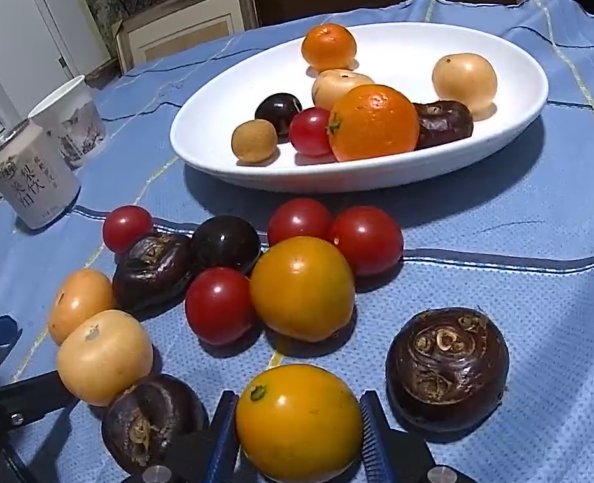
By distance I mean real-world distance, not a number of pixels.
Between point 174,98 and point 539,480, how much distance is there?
1.536 feet

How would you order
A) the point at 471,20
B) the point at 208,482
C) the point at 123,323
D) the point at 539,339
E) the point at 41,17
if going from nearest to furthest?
the point at 208,482, the point at 539,339, the point at 123,323, the point at 471,20, the point at 41,17

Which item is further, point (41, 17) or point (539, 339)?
point (41, 17)

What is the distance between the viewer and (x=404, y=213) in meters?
0.186

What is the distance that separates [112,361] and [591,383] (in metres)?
0.168

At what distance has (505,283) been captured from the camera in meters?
0.143

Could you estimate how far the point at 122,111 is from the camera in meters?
0.467

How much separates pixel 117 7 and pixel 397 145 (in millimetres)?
1780

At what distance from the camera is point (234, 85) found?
0.319m

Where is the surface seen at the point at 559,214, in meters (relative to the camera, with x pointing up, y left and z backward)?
(0.018, -0.126, -0.160)

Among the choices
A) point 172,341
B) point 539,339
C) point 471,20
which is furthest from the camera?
point 471,20

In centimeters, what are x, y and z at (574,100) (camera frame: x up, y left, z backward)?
(11.7, -20.7, -23.0)

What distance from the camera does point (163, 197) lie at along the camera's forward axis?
0.848 feet

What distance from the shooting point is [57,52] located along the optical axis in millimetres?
1198

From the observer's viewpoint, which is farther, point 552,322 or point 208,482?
point 552,322

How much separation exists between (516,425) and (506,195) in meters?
0.118

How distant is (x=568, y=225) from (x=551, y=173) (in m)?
0.042

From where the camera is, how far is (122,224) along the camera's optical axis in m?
0.209

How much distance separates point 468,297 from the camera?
0.471 ft

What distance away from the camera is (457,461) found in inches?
3.95

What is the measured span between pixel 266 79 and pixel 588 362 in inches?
12.66

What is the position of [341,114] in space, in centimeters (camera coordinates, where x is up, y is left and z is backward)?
(6.1, -2.1, -18.1)

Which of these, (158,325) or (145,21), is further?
(145,21)
